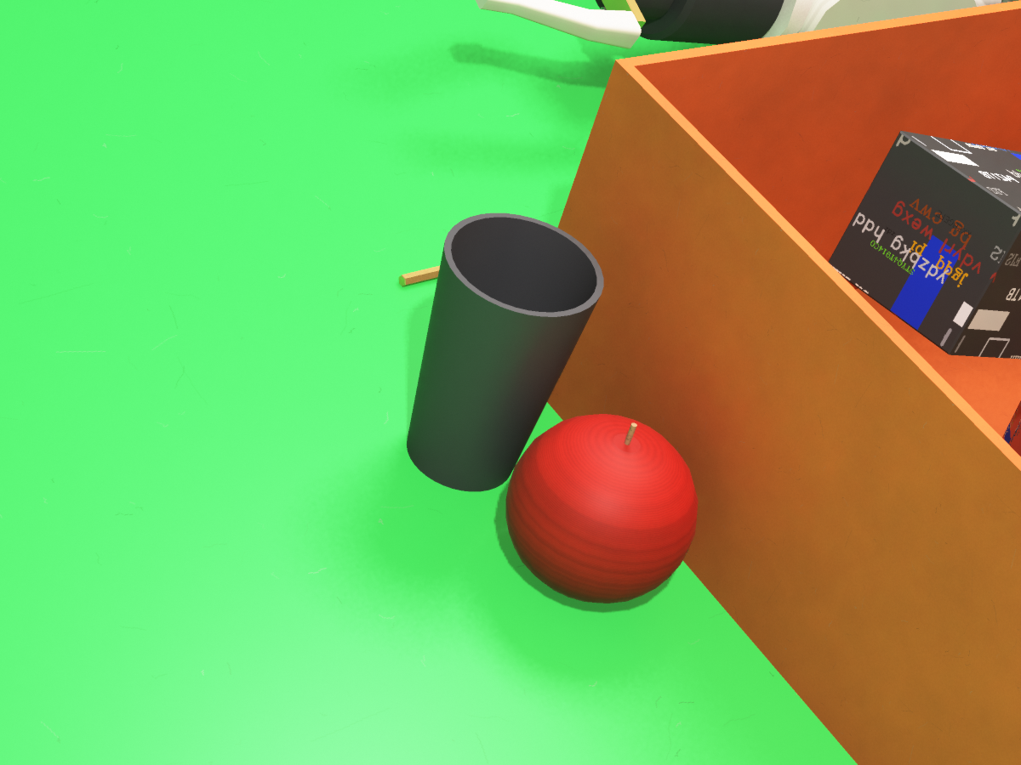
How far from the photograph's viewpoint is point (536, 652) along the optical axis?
112.3cm

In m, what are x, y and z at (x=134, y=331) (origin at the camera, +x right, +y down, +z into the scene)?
(-0.167, -0.023, 1.212)

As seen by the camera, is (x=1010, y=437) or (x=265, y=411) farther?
(x=1010, y=437)

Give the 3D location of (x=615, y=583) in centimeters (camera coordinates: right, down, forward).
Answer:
(4.3, 8.2, 111.8)

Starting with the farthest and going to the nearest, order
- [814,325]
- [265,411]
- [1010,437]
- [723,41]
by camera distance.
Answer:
[723,41] > [1010,437] > [265,411] > [814,325]

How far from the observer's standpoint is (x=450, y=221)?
4.401 ft

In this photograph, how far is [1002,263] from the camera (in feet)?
3.589

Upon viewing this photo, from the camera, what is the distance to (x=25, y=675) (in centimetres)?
103.8

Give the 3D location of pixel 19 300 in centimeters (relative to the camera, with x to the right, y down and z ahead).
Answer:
(-21.7, -3.6, 120.7)

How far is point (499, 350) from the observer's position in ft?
3.705

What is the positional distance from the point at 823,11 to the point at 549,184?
0.181 m

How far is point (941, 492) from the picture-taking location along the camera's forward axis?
105.3 cm

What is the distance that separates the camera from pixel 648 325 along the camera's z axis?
1.181 meters

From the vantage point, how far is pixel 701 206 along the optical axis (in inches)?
44.77

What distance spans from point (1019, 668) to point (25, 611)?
1.258 ft

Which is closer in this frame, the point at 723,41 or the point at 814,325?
the point at 814,325

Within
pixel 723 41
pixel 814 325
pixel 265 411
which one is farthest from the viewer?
pixel 723 41

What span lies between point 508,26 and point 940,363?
318 mm

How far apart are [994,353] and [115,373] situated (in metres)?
0.377

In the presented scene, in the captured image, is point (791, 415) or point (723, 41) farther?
point (723, 41)

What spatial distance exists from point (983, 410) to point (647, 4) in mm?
274

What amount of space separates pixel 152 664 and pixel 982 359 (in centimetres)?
49.9

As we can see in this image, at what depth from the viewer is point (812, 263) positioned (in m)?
1.088
